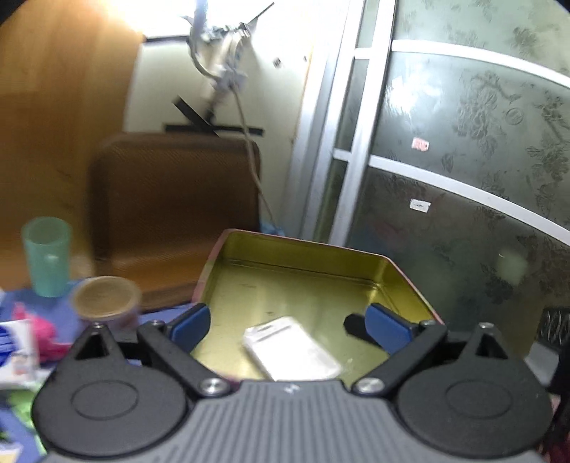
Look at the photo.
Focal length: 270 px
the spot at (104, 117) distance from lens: 32 cm
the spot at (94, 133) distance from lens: 32 cm
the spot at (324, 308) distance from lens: 40 cm
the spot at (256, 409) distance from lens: 5 cm
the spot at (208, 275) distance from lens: 29 cm
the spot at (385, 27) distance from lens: 41 cm
